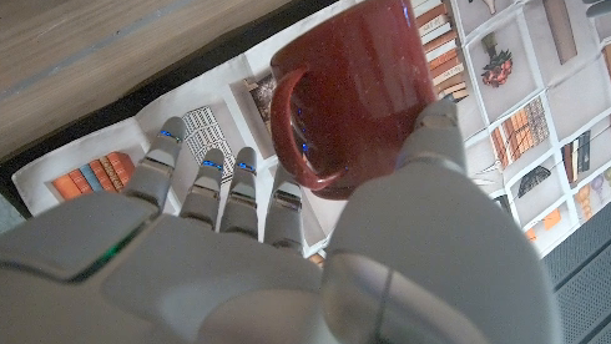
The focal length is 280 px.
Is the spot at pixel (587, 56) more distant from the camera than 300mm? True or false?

true

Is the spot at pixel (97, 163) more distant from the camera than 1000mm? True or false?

false

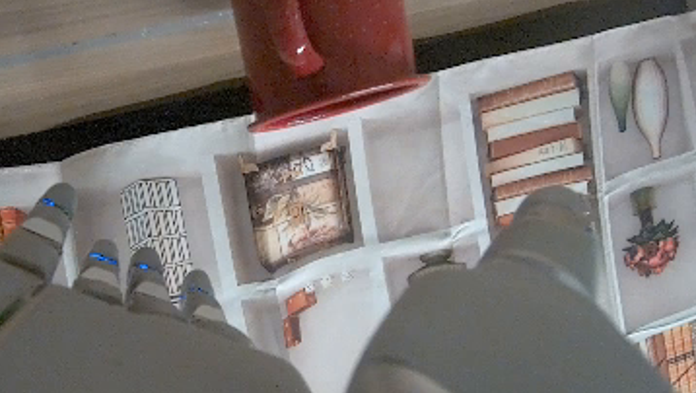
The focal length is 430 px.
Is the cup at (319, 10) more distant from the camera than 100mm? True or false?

true

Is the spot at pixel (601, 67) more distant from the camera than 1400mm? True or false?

false

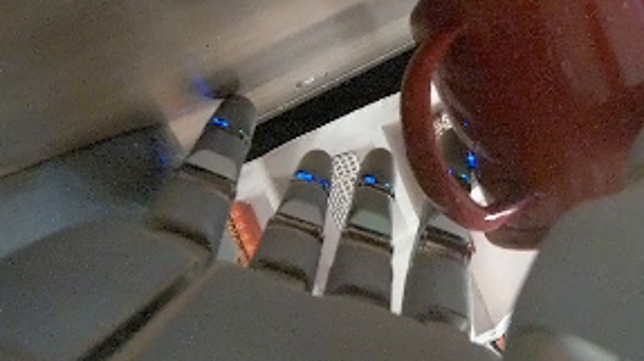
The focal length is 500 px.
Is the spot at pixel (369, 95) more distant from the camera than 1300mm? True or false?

false

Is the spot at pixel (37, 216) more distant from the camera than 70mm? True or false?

true

